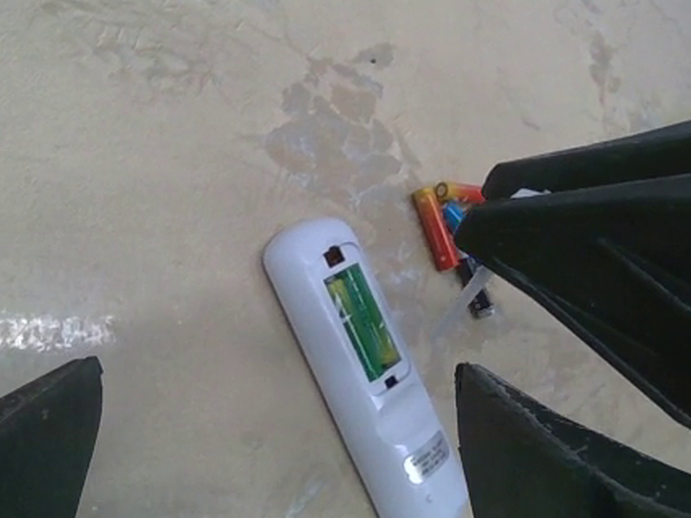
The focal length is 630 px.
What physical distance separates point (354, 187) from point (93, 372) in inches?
7.24

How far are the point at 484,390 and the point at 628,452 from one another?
35 mm

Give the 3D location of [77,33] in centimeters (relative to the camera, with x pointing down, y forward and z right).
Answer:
(-8.4, 23.2, -10.1)

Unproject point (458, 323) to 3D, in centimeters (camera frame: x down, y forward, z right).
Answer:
(3.3, 32.7, 5.7)

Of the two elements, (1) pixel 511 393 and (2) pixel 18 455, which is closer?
(2) pixel 18 455

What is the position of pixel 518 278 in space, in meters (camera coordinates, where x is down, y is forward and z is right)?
(0.005, 0.177, 0.047)

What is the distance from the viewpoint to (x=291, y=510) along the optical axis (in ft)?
0.78

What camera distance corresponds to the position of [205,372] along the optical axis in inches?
9.04

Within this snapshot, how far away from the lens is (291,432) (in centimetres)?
24.6

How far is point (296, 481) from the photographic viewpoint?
0.24 m

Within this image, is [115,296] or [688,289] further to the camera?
[115,296]

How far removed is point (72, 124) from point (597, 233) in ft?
0.58

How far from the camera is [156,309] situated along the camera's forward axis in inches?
8.83

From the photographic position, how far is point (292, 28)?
0.30 m

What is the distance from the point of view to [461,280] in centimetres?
33.6

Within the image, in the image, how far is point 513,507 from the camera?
0.11m

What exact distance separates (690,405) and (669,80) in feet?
1.72

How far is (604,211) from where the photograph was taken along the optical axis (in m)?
0.16

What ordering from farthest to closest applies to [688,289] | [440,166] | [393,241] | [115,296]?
[440,166]
[393,241]
[115,296]
[688,289]

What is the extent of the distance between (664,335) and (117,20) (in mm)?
220

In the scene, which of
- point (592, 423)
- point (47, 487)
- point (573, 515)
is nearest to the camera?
point (573, 515)

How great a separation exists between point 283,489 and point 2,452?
0.510 feet

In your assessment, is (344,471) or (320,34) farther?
(320,34)
